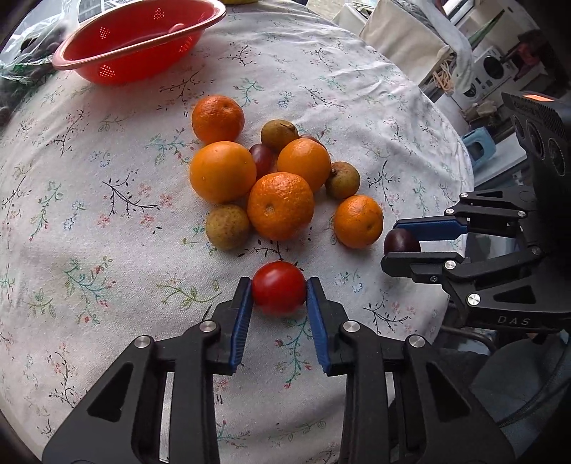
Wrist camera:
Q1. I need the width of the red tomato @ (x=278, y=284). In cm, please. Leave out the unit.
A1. 2.8

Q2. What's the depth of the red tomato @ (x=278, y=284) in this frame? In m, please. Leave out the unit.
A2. 0.107

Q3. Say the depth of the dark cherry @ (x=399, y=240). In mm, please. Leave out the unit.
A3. 135

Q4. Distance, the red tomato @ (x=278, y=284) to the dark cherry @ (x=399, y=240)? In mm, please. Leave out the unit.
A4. 90

